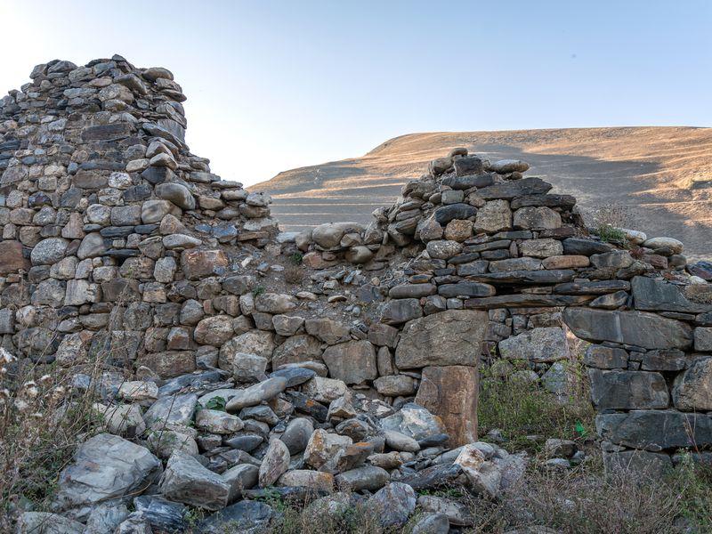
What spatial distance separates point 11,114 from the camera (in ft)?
22.9

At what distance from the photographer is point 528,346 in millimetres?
8180

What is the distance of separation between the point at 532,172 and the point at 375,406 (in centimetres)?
2123

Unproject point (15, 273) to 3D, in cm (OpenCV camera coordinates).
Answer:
(-382, 7, 621)

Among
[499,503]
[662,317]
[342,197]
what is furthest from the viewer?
[342,197]

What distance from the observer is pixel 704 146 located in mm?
24891

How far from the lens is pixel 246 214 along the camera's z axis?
20.8 ft

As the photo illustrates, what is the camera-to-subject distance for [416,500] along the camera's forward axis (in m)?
3.27

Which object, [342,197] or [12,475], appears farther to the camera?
[342,197]

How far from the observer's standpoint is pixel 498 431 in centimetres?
532

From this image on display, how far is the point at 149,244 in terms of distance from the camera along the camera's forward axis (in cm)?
588

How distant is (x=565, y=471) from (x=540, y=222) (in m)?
2.07

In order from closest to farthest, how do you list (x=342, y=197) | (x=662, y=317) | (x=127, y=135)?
(x=662, y=317), (x=127, y=135), (x=342, y=197)

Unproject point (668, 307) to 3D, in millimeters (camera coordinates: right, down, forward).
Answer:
(2460, 318, 4352)

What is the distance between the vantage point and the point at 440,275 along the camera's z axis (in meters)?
5.11

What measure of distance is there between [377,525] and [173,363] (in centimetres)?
335

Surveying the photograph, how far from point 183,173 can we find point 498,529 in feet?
16.7

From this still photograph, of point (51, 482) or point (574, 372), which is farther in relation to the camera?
point (574, 372)

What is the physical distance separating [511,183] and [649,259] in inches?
52.5

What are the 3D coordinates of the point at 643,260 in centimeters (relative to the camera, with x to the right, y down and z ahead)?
(245, -6, 472)

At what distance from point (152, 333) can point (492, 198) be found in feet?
11.8

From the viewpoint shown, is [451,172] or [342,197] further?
[342,197]

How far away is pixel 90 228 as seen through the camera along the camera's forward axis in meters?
6.08
